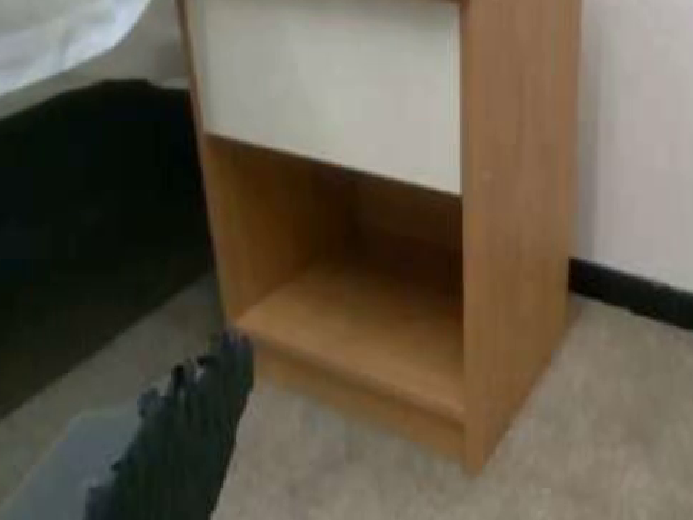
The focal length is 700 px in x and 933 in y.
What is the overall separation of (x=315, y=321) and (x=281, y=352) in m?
0.059

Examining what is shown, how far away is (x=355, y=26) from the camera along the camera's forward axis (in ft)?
2.397

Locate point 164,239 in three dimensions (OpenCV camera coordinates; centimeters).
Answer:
(-29.3, -2.2, 125.6)

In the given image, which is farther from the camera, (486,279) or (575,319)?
(575,319)

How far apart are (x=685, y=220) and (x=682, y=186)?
0.132 feet

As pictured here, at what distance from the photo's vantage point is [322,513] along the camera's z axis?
83.0 cm

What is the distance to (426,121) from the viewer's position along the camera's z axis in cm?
71.6

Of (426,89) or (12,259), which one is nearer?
(426,89)

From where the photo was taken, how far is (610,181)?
101.2cm

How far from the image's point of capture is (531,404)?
3.028 feet

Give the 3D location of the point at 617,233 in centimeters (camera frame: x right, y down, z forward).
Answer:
(41.5, -3.4, 103.2)

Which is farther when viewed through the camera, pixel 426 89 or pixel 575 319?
pixel 575 319

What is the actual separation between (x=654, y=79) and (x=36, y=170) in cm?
80.6

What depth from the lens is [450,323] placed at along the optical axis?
38.18 inches

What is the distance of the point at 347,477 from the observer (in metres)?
0.870

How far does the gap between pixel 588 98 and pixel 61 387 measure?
2.687ft

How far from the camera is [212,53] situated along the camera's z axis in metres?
0.870

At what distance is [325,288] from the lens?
108.4 centimetres

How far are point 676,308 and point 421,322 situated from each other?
0.393 m

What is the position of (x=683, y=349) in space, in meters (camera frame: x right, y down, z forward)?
(0.499, 0.096, 0.967)

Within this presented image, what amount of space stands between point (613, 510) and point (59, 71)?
27.15 inches
